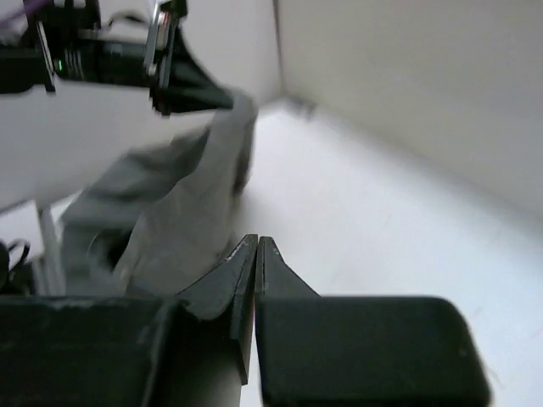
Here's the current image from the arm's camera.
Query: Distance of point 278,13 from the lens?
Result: 843 millimeters
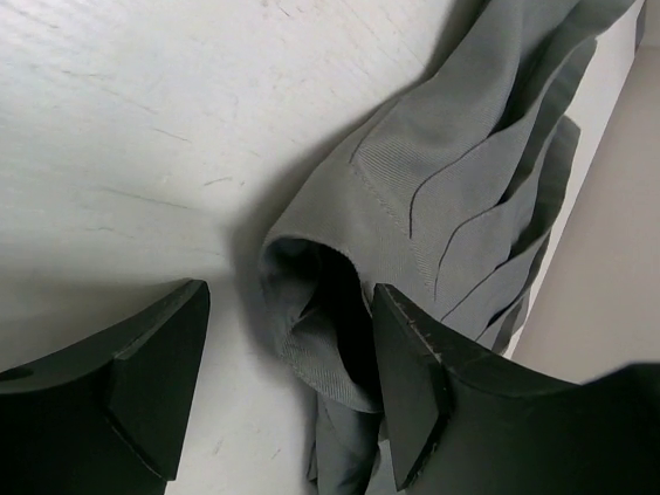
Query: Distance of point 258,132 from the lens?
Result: 144 millimeters
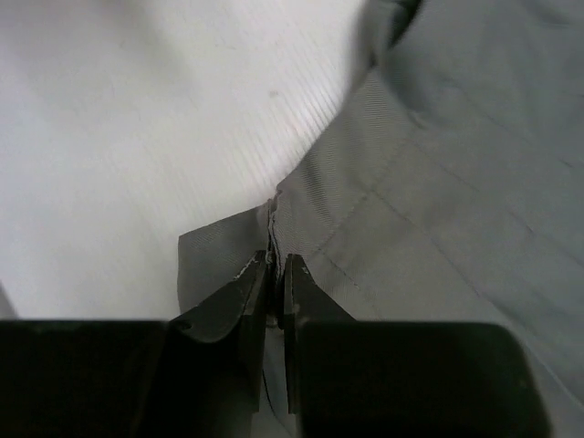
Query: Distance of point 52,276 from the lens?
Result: 220 millimeters
